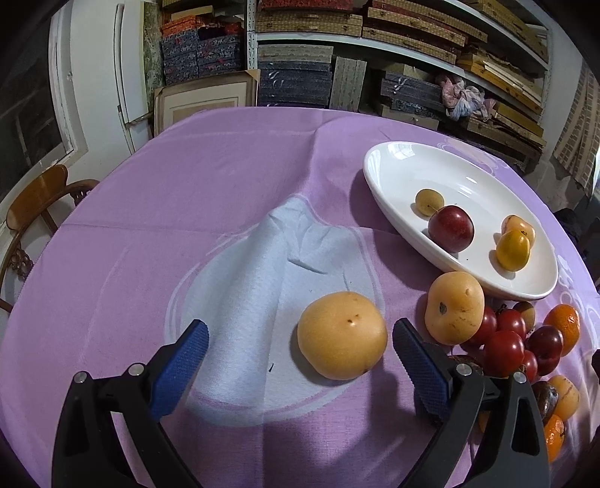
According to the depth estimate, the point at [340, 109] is 1097 mm from the camera.
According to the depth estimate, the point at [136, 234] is 182 mm from the camera.
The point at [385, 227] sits 193 mm from the camera.
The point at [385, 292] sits 151 mm from the camera.
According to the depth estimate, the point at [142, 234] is 183 mm from the camera.
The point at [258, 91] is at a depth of 1030 mm.
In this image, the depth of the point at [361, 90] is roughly 992 mm.
